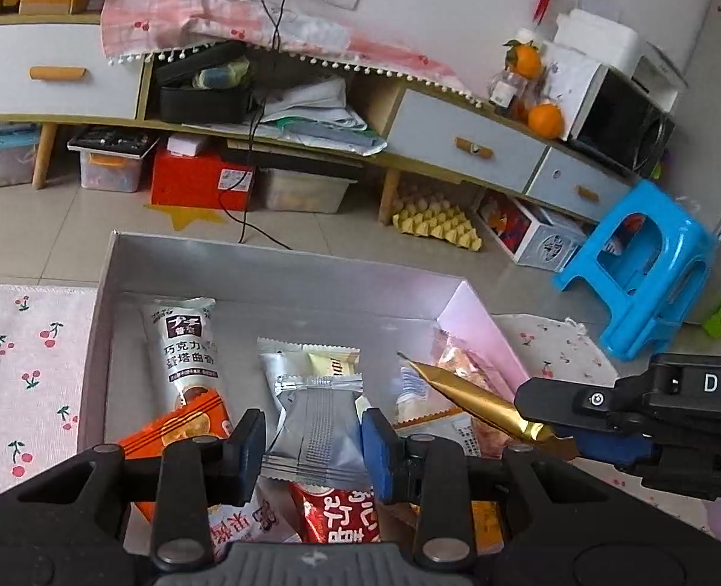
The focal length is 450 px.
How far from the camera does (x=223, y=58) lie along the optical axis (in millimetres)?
750

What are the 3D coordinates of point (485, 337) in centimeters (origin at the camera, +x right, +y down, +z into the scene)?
(8.9, 3.0, 30.7)

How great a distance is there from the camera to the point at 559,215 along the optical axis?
52.44 inches

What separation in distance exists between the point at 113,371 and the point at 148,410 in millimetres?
27

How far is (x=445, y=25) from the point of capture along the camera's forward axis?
3.586 feet

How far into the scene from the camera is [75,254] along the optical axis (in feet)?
2.338

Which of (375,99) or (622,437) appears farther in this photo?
(375,99)

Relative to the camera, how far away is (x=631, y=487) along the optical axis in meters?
0.283

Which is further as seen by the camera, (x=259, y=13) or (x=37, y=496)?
(x=259, y=13)

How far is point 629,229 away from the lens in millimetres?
1396

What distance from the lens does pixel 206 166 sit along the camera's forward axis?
895 millimetres

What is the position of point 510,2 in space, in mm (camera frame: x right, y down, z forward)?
(466, -860, 1078)

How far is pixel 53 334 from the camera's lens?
207 millimetres

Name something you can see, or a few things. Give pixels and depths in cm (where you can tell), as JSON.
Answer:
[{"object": "silver snack packet", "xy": [317, 430]}, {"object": "orange packet", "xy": [178, 427], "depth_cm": 15.0}, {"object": "grey box", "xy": [256, 267], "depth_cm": 27.3}, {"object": "tall white biscuit pack", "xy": [184, 349], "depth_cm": 19.9}]

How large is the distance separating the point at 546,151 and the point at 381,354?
1072 millimetres

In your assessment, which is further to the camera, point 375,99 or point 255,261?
point 375,99

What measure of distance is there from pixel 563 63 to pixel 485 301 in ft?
2.404

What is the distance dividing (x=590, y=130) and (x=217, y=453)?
4.300 ft
